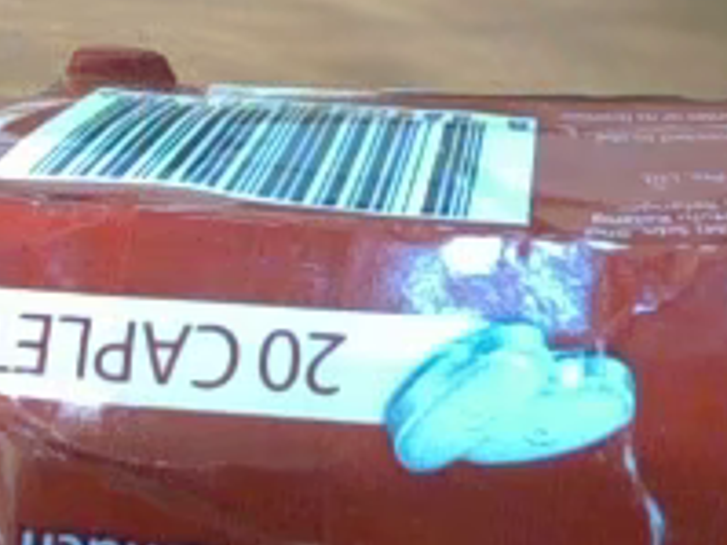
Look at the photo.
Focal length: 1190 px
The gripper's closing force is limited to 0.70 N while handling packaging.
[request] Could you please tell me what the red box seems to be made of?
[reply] It seems to be made of thin cardboard with a shiny surface.
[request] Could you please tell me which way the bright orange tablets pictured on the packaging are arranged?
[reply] The pictured tablets are actually light blue rather than orange, and they are shown overlapping.
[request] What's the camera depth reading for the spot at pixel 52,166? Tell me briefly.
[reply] 6.9 centimeters or so.
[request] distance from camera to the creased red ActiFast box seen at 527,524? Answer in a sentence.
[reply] The camera is 6.3 centimeters from the creased red ActiFast box seen at 527,524.
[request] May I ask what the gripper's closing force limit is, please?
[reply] 0.70 N
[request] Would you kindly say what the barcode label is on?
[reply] The barcode label is on the creased red box.
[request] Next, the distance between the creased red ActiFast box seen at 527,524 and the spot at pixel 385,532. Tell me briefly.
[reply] Around 0.8 centimeters.
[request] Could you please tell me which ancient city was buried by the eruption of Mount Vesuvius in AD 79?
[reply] Pompeii
